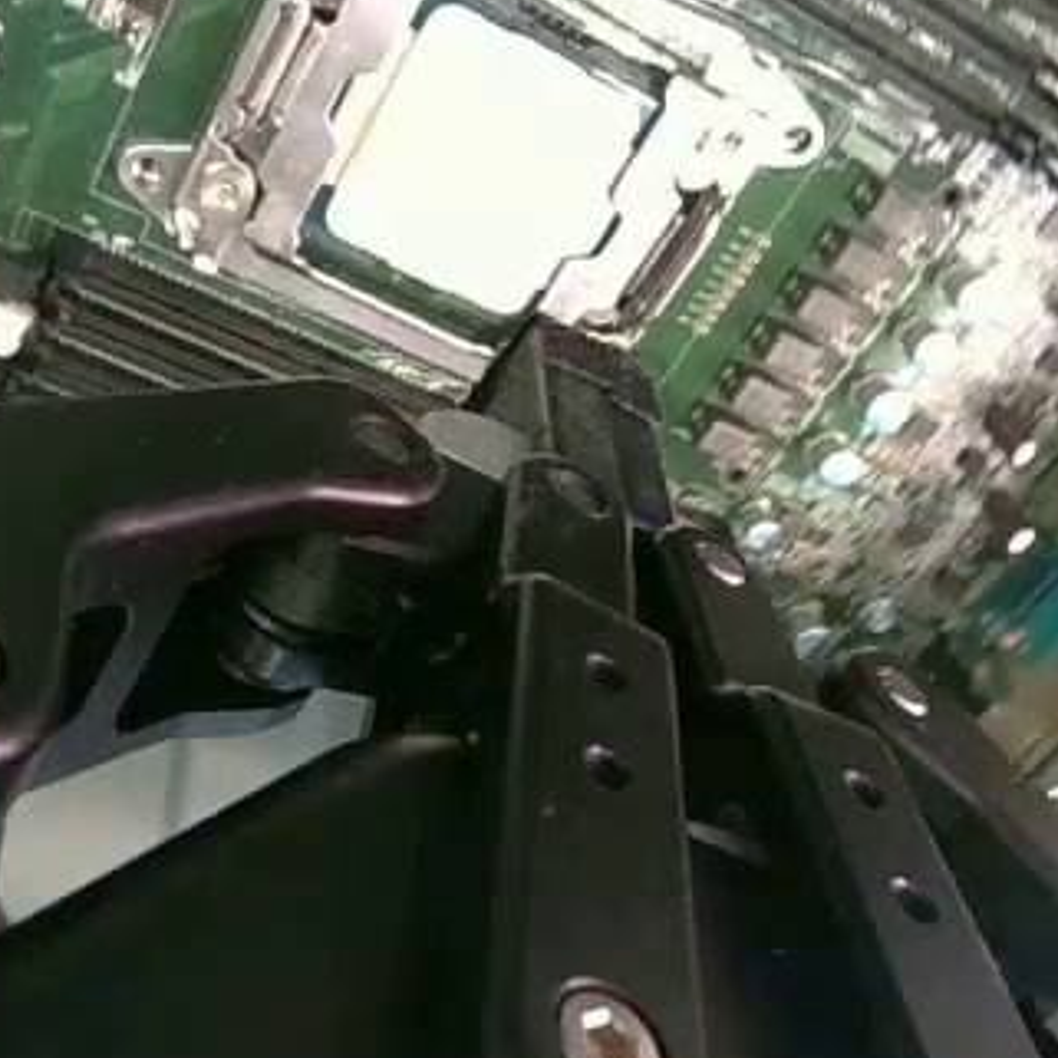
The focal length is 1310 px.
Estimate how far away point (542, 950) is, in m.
0.067
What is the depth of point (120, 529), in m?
0.089
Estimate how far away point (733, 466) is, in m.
0.262
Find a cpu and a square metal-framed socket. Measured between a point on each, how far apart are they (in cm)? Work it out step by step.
Cpu: pixel (482, 163), depth ≈ 21.3 cm
Square metal-framed socket: pixel (291, 51), depth ≈ 20.2 cm
Gap in the image plane ≈ 3.3 cm
Depth gap = 21.3 − 20.2 = 1.1 cm
Total distance = √(gap in the image plane² + depth gap²) = √(3.3² + 1.1²) = 3.5 cm
